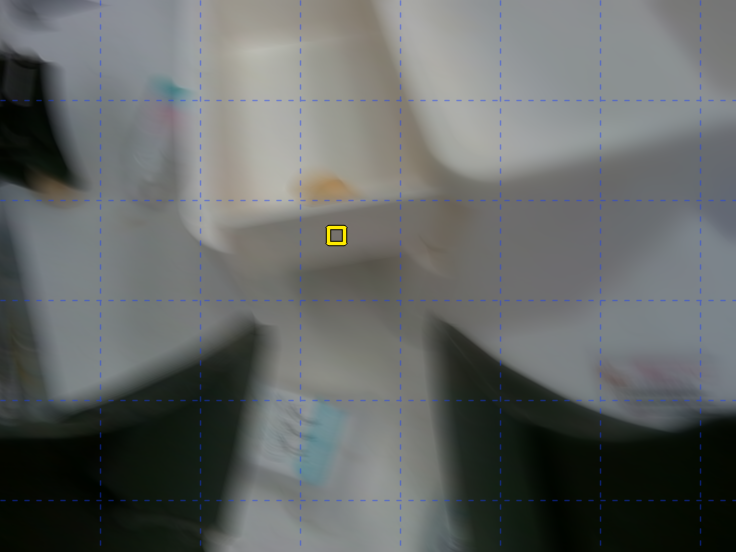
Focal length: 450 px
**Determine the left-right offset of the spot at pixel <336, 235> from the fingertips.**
Something like 1.3 cm to the left.

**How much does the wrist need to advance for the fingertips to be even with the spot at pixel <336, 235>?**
10.9 cm from the fingertips.

